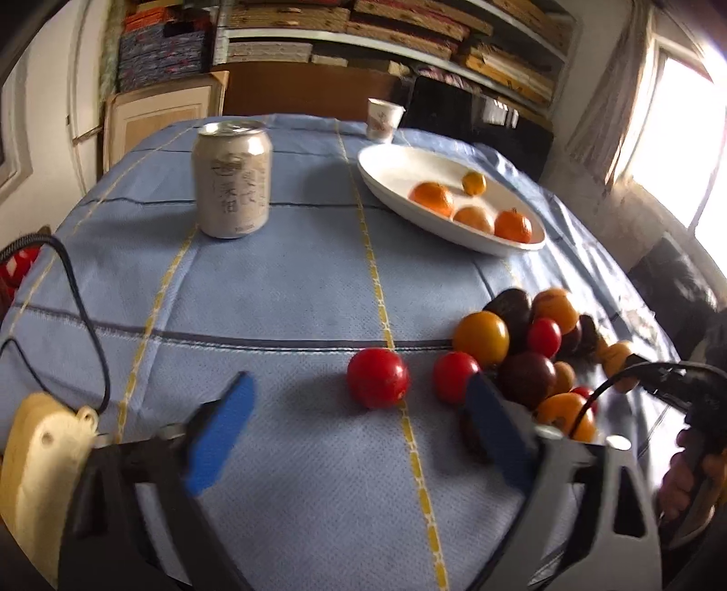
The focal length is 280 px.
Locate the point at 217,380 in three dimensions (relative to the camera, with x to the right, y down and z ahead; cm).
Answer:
(-7.7, 4.4, 13.3)

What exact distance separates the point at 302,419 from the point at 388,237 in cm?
18.3

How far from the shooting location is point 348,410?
0.139m

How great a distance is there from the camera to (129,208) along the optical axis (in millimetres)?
211

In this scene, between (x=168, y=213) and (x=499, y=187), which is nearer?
(x=168, y=213)

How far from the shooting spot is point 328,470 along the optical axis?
0.113m

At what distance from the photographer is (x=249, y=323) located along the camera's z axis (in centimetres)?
16.4

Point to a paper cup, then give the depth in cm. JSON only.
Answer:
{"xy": [384, 118], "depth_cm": 45.9}

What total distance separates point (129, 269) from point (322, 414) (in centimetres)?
18.5

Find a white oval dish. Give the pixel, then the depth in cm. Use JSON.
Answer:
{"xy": [395, 172], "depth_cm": 35.5}

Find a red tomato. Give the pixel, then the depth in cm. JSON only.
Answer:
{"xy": [378, 377], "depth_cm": 12.7}

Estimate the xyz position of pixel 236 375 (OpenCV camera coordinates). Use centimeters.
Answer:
(-6.7, 4.1, 13.9)

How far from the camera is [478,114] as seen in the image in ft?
3.613

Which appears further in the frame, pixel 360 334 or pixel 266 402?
pixel 360 334

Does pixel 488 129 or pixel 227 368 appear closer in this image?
pixel 227 368

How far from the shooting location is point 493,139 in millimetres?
1206

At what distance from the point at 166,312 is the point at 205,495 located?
0.117 metres

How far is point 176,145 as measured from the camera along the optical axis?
1.124 feet

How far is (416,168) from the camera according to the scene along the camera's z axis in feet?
1.261

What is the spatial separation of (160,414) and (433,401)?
0.153 meters
